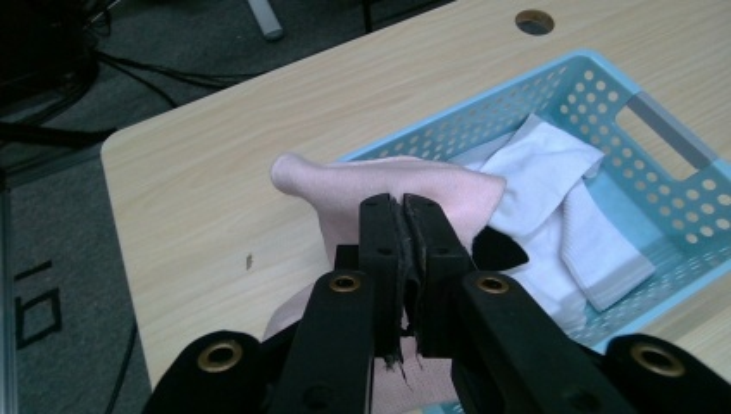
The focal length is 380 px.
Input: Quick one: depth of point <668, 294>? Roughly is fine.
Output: 10 inches
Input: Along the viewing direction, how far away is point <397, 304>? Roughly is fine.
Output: 3 inches
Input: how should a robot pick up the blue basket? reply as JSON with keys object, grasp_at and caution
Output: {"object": "blue basket", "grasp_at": "the grey-edged handle opening", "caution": "keep it level so the contents don't spill"}
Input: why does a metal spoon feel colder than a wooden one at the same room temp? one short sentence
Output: Metal conducts heat away from your hand faster than wood does.
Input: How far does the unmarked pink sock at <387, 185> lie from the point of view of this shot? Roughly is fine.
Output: 6 inches
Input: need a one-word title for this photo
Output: Laundry
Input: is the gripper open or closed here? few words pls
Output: Closed, on pink fabric
